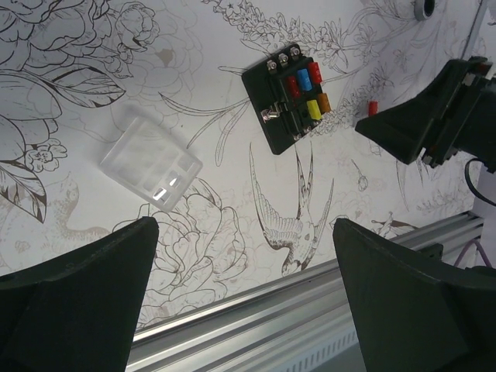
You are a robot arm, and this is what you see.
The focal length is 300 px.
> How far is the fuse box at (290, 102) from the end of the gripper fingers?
16.6 cm from the fingertips.
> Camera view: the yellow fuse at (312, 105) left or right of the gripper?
Right!
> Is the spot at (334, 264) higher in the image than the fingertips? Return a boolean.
False.
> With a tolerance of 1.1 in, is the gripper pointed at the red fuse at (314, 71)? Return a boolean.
False
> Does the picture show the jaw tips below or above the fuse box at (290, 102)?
The jaw tips appear below the fuse box at (290, 102) in the picture.
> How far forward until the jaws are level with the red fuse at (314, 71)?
That'd be 17.6 cm.
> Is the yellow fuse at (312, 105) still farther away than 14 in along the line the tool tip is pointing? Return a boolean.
False
